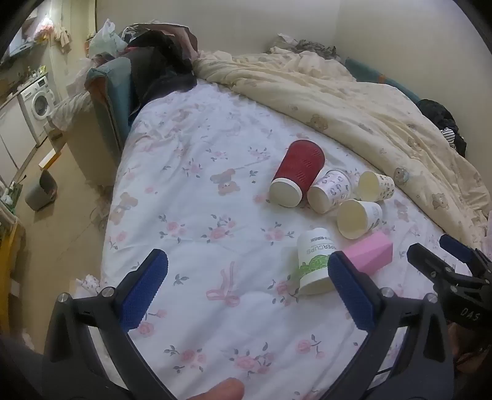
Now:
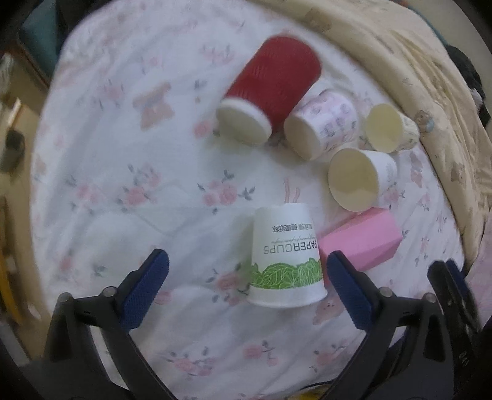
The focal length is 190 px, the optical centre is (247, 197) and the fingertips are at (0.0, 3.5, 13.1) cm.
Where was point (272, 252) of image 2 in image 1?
[312, 251]
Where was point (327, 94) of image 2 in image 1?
[329, 173]
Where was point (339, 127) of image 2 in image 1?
[338, 189]
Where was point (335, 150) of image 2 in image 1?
[339, 205]
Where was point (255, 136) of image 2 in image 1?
[292, 200]
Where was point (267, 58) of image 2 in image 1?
[294, 156]
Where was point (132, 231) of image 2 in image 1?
[215, 254]
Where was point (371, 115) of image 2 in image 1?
[359, 181]
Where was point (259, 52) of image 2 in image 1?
[288, 152]
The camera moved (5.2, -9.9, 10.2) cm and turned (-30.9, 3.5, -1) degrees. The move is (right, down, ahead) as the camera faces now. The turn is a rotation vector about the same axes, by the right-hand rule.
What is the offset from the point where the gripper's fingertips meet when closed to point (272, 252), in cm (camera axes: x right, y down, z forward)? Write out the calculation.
Match in image 1: (312, 251)
Lens distortion: small
With the camera's turn undone = (312, 251) rotated by (30.9, -3.5, 1) degrees = (299, 147)
Disparity in y = 147 - 252 = -105 px
Pixels from centre = 147 - 197 = -50 px
Depth = (focal length · move down - pixels from centre · move ahead) / disparity = (190 · (-9.9) - (-50) · 10.2) / (-105) = (-1881 - (-510)) / (-105) = -1371 / (-105) = 13.1 cm
Right of the camera ≈ 1.8 cm
Down from the camera ≈ 3.9 cm
Offset = (right, down, depth) - fingertips = (1.8, 3.9, 13.1) - (0.0, 3.5, 13.1) = (1.8, 0.4, 0.0) cm
Would closing now pinch that exact spot? yes
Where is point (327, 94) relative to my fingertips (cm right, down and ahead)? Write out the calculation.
Match in image 1: (329, 173)
Lens distortion: too large to triangulate
Estimated depth ≈ 17.2 cm
Right of the camera ≈ 8.7 cm
Down from the camera ≈ -11.2 cm
Offset = (right, down, depth) - fingertips = (8.7, -11.2, 17.2) - (0.0, 3.5, 13.1) = (8.7, -14.7, 4.1) cm
Would closing now pinch that exact spot? no
